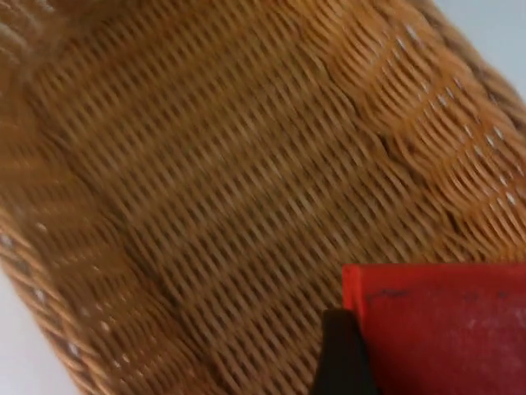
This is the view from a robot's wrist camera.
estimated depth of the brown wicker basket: 248 mm
